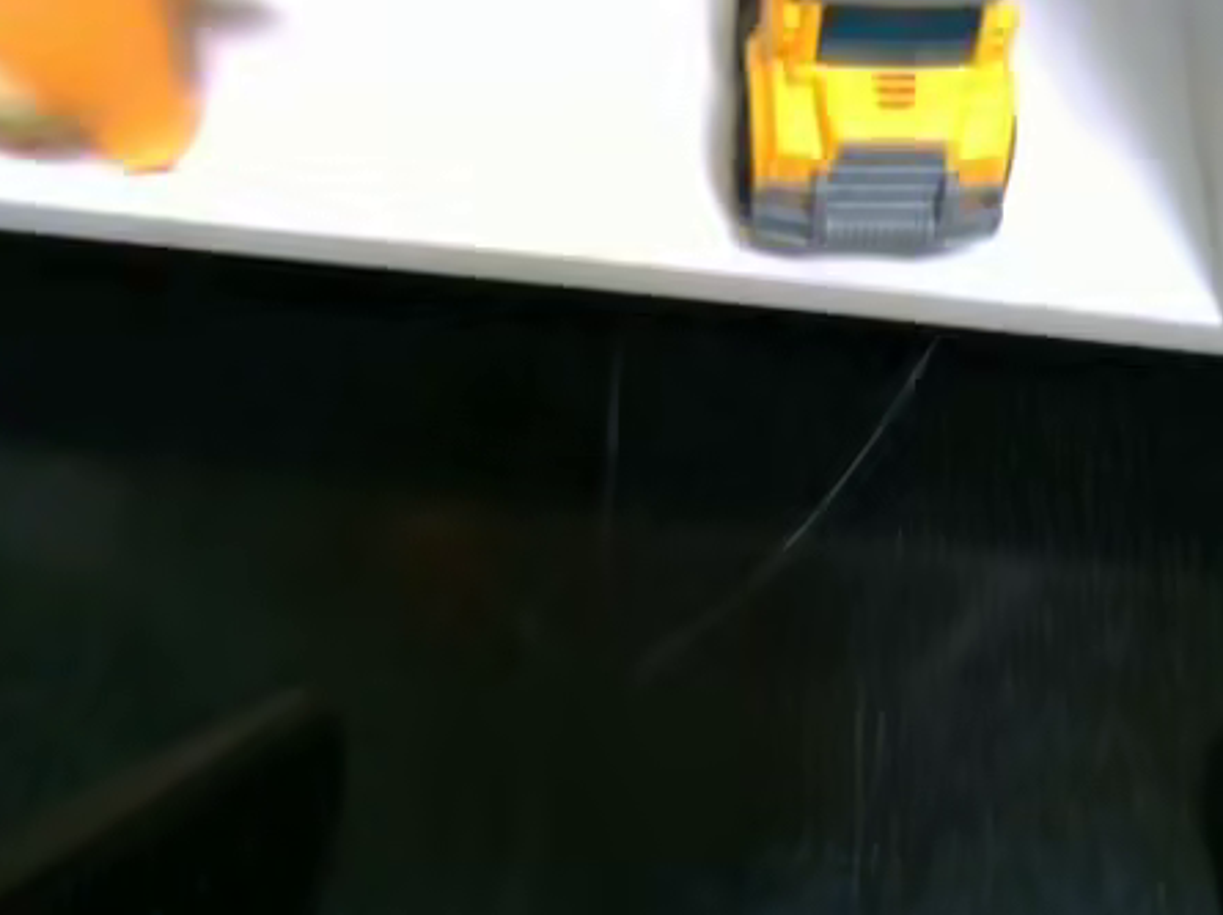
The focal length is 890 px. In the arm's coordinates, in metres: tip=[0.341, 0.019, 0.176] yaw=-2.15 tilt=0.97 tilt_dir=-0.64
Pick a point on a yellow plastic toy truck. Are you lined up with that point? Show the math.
Yellow plastic toy truck: pixel (878, 108)
Where the gripper would land, going straight down: (698, 901)
Error right in the image ≈ 0.025 m
Error up in the image ≈ 0.135 m
Image right, in the arm's axes = (cos(yaw), sin(yaw)) = (cos(-2.15), sin(-2.15)) = (-0.547, -0.837)
Image up, in the arm's axes = (-sin(yaw), cos(yaw)) = (0.837, -0.547)
Move = error right * image right + error up * image up = 0.025 * (-0.547, -0.837) + 0.135 * (0.837, -0.547) = (0.099, -0.095) m
New position = tip + move = (0.341, 0.019) + (0.099, -0.095) = (0.440, -0.076) m
Length of the move = sqrt(0.099^2 + (-0.095)^2) = 0.137 m
Lined up (within 0.02 m)? 0.137 >= 0.02, so no
